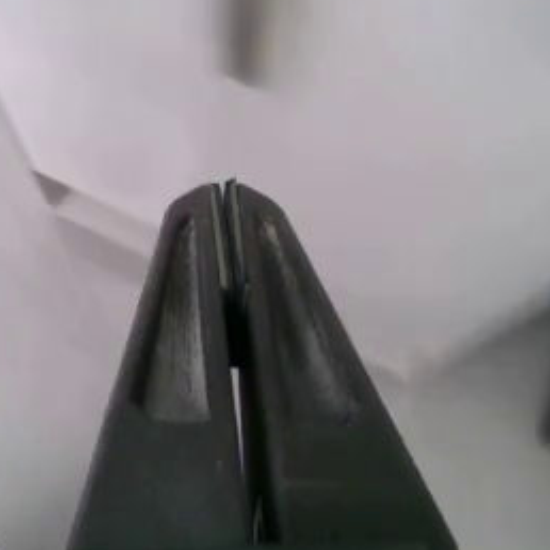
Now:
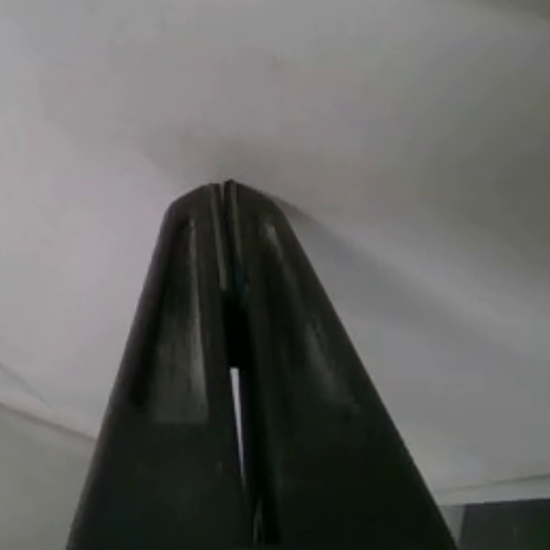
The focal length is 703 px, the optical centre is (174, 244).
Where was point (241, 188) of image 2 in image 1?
moved
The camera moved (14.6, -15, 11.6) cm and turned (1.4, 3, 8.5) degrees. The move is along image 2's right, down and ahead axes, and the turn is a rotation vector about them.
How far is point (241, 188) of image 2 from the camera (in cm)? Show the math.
In image 1: it moved, so can't triangulate
Depth ≈ 12.4 cm
